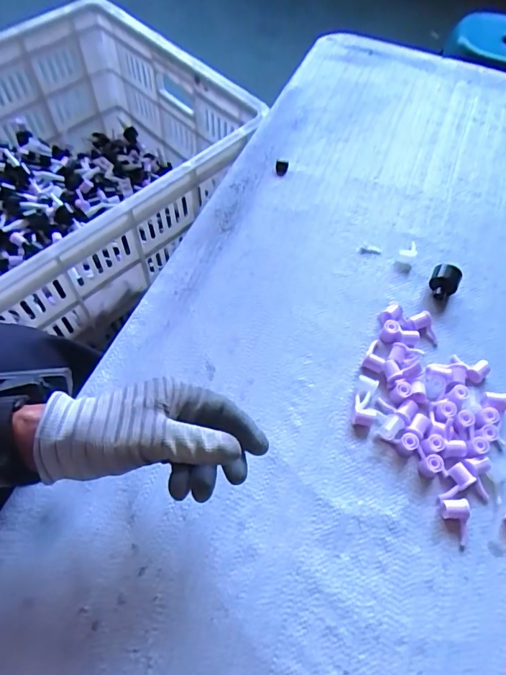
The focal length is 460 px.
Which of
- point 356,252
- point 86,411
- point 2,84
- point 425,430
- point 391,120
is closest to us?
point 86,411

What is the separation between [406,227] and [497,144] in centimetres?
21.6

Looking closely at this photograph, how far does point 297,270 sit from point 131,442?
0.981 feet

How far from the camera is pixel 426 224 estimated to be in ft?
1.857

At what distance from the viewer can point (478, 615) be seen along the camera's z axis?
0.370 metres

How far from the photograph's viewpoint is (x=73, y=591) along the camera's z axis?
37.1 centimetres

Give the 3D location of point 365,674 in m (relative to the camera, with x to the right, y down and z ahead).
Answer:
(0.085, 0.255, 0.347)

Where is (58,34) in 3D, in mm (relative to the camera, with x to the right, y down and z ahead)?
(-337, -526, 796)

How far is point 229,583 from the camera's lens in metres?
0.375

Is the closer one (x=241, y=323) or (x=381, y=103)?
(x=241, y=323)

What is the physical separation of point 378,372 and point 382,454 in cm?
8.2

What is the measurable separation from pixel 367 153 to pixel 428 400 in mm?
355

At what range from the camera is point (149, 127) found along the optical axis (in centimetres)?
92.9

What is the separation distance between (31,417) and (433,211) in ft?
1.657

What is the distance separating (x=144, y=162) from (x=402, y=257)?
0.600m

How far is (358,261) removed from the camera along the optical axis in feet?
1.769

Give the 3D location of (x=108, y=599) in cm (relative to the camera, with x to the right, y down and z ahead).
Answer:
(-11.6, 21.0, 36.9)

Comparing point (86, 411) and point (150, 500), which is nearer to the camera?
point (86, 411)

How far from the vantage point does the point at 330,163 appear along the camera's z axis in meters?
0.616

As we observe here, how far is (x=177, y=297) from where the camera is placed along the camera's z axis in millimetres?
512

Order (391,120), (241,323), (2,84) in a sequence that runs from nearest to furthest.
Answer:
(241,323)
(391,120)
(2,84)

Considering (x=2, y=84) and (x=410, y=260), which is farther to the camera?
(x=2, y=84)

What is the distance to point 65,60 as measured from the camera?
851 millimetres
